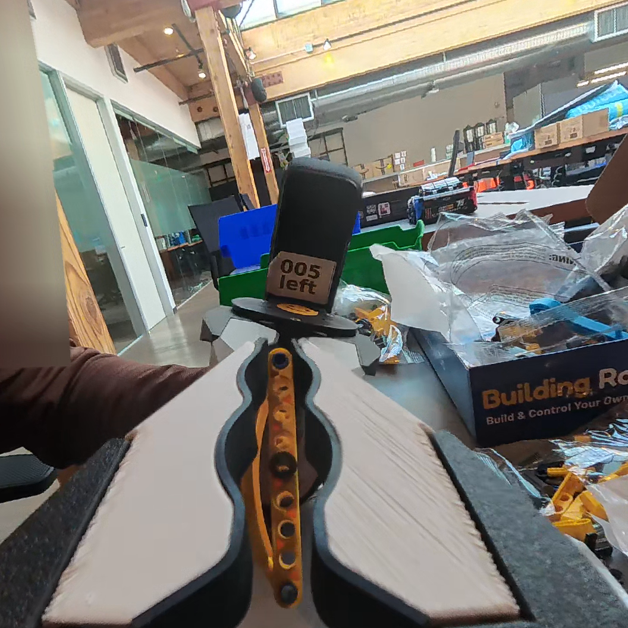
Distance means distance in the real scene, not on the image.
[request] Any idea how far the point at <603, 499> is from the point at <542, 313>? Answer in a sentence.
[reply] From the point at <603, 499> to the point at <542, 313> it is 8in.
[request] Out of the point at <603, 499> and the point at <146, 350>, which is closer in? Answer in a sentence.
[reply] Of the point at <603, 499> and the point at <146, 350>, the camera is closer to the point at <603, 499>.
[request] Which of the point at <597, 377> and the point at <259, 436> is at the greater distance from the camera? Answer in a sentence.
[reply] Measured from the camera, the farther of the point at <597, 377> and the point at <259, 436> is the point at <597, 377>.
